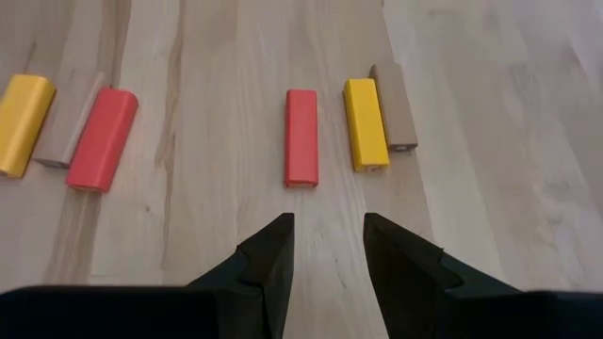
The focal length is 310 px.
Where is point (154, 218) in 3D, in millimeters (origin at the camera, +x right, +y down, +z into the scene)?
(-102, 33, 209)

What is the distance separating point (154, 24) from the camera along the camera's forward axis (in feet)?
0.872

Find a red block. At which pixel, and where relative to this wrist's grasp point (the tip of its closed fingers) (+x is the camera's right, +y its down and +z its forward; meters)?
(301, 150), offset (-0.011, -0.034, 0.112)

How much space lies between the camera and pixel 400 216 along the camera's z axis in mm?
225

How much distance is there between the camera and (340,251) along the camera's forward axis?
0.695 ft

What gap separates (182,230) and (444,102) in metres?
0.235

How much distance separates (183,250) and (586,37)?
0.425 meters

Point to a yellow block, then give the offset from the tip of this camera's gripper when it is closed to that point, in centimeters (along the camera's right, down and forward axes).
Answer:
(364, 122), offset (3.6, -5.5, 12.3)

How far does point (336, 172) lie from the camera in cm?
23.2

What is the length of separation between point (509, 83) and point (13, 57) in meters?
0.422

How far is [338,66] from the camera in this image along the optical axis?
26.7 cm

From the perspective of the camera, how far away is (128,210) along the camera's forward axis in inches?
8.23

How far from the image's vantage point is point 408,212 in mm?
226

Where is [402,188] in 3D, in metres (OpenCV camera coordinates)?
(0.076, 0.013, 0.232)

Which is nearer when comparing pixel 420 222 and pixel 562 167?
pixel 420 222

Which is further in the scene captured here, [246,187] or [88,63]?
[88,63]

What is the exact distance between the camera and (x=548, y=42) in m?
0.299

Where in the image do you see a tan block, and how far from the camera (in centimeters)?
(396, 106), 24.1 centimeters

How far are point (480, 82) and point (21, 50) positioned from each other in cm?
39.1

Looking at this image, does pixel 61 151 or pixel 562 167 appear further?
pixel 562 167
